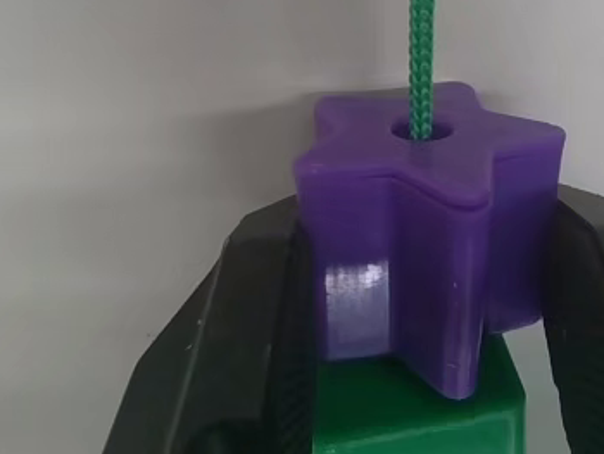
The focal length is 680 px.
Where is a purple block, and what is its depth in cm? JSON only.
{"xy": [427, 232], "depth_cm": 7.7}
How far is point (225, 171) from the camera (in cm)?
10.6
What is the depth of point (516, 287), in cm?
8.8
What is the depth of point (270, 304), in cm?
6.8
